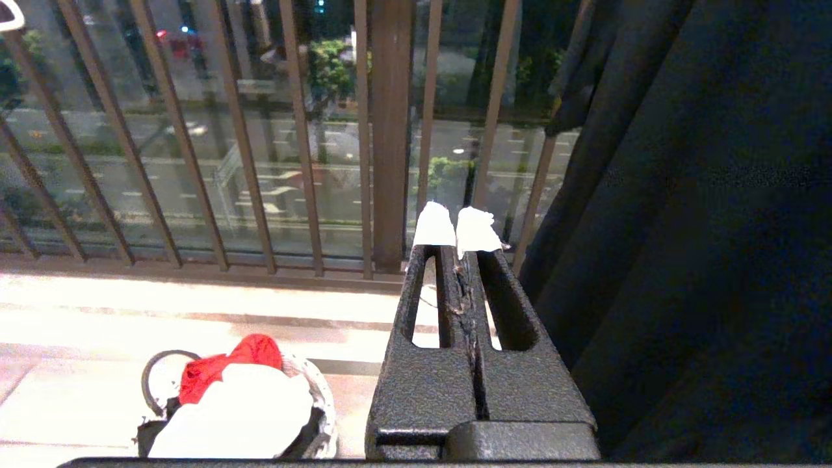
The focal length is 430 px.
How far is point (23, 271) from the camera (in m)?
1.136
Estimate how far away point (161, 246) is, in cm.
111.3
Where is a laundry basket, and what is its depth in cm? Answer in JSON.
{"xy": [293, 363], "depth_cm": 92.2}
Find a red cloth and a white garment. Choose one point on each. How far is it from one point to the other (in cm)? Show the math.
Red cloth: at (255, 351), depth ≈ 88.4 cm
White garment: at (244, 423), depth ≈ 71.9 cm
Difference in the image plane ≈ 8.8 cm
Depth difference = 88.4 - 71.9 = 16.5 cm
Straight-line distance = sqrt(difference in the image plane^2 + depth difference^2) = sqrt(8.8^2 + 16.5^2) = 18.7 cm
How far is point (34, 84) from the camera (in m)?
0.815
